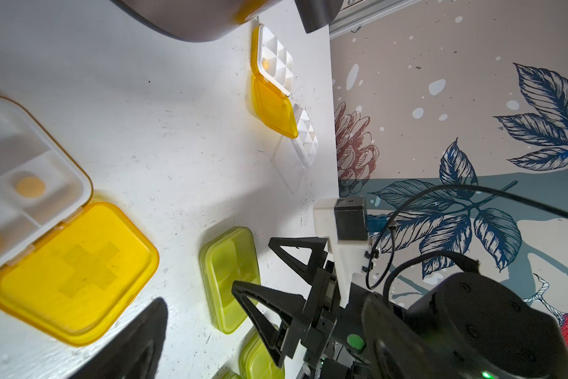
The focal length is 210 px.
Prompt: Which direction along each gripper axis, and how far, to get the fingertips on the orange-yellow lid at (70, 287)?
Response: left 5.0 inches, down 1.2 inches, forward 1.3 inches

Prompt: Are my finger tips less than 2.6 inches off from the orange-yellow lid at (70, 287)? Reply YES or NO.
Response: NO

